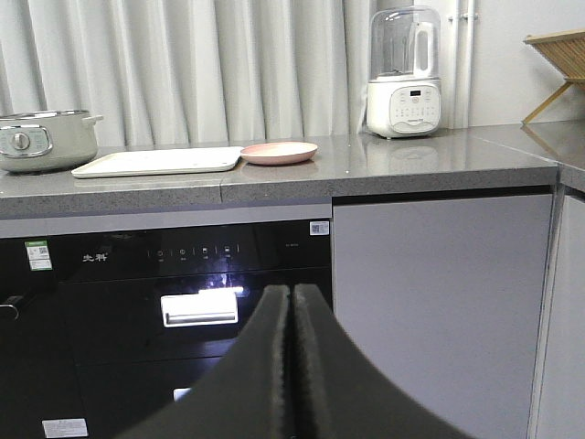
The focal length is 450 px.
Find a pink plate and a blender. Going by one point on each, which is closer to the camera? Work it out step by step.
Pink plate: at (293, 155), depth ≈ 104.9 cm
Blender: at (405, 82), depth ≈ 129.8 cm
Comparison: 104.9 < 129.8
Answer: pink plate
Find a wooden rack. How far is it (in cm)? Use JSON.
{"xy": [561, 48], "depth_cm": 131.8}
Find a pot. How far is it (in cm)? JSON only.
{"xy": [41, 141], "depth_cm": 108.5}
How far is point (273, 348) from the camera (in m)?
0.085
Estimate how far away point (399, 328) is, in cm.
103.8
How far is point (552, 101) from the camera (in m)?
1.496
